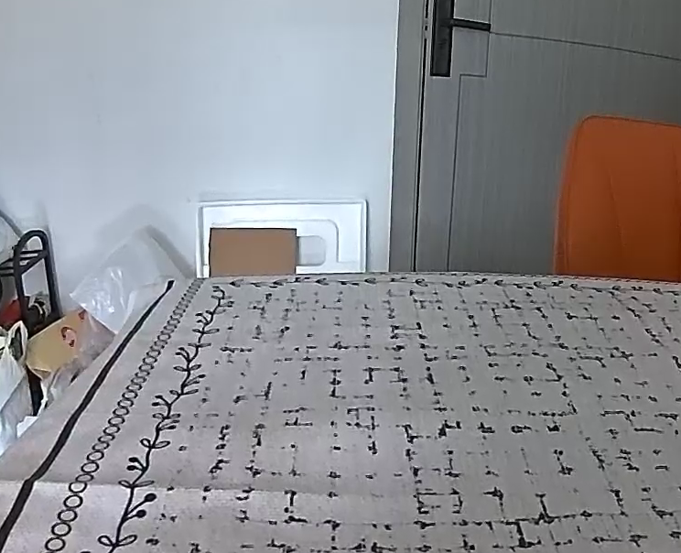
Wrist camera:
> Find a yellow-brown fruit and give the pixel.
I can't spot any yellow-brown fruit.
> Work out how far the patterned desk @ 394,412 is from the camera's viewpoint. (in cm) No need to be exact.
About 41 centimetres.
